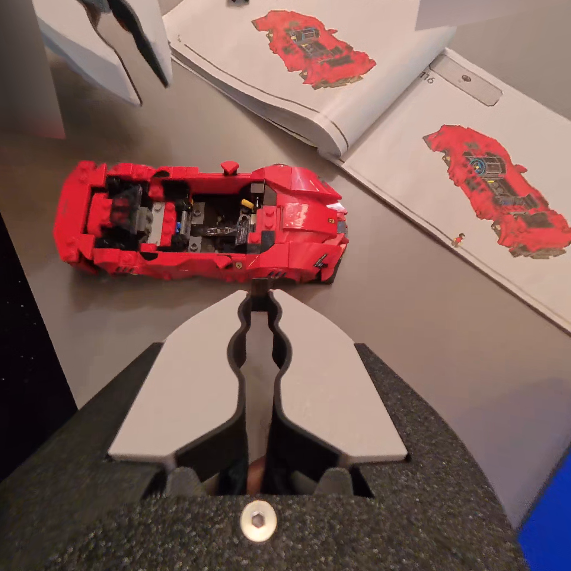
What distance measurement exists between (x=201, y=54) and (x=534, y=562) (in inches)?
14.42

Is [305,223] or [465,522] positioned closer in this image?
[465,522]

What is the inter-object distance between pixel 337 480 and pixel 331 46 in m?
0.273

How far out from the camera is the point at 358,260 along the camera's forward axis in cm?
19.8

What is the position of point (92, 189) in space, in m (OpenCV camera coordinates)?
(-0.118, -0.058, 0.182)

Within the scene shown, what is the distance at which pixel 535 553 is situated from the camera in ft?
0.433

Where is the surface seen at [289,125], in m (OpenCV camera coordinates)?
(0.001, -0.108, 0.220)

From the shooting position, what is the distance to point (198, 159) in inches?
8.73

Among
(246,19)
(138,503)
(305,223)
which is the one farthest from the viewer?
(246,19)

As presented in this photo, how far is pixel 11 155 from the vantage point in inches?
8.77

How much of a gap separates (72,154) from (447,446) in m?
0.283

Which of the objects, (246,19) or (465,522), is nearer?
(465,522)

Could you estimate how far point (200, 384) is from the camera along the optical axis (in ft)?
0.251

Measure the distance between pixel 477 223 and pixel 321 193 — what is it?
4.13 inches

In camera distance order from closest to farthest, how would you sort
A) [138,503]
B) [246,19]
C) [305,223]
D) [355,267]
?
1. [138,503]
2. [305,223]
3. [355,267]
4. [246,19]

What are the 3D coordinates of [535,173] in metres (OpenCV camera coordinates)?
(0.162, -0.071, 0.217)

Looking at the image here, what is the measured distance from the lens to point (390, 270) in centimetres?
19.6

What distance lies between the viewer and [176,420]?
2.60 inches

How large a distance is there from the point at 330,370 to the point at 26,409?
205mm

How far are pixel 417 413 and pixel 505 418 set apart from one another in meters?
0.138

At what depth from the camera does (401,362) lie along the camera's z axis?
178 millimetres

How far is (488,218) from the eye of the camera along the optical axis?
0.207 metres
